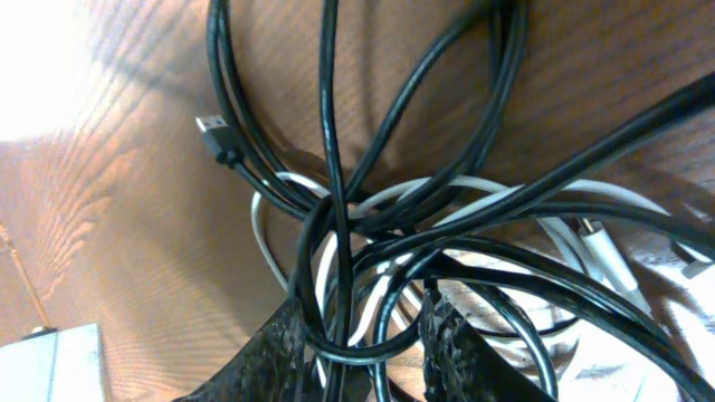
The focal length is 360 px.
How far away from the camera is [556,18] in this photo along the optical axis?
0.291ft

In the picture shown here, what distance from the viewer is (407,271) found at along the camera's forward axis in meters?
0.115

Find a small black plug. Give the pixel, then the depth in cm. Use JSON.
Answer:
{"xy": [216, 133], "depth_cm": 16.7}

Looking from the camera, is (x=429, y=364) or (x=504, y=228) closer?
(x=429, y=364)

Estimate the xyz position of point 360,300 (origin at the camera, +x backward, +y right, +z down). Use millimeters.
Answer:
(-135, 2, 38)

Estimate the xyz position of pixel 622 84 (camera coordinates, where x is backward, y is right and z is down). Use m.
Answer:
(-0.085, 0.063, -0.027)

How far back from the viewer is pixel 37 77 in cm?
33.5

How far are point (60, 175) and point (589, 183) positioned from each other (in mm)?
467

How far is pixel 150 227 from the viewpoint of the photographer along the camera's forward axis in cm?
27.4

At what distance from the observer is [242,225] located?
19.6cm

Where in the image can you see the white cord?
(257,228)

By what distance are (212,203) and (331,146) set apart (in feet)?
0.384

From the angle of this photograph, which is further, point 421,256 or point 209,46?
point 209,46

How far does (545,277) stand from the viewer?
0.100 meters

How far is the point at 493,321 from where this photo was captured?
124 millimetres

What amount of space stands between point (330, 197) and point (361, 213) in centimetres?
1.3

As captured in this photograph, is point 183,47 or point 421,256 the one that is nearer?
point 421,256

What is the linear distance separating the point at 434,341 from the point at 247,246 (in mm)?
151

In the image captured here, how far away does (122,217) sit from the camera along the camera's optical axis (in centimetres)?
30.4
